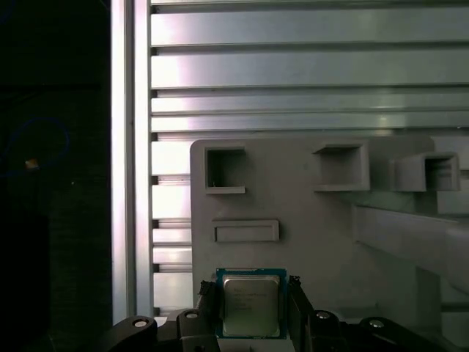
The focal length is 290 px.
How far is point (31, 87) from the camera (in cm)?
112.3
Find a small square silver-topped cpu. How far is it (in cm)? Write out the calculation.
Position in the image: (251, 295)
Edges: (251, 275), (251, 336)
Size in the image = 336 − 275 = 61 px
Physical size ≈ 3.1 cm
Distance = focal length × physical size / size in the image = 290 × 3.1 / 61 = 14.7 cm
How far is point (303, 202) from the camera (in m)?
0.255
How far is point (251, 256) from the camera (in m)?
0.254
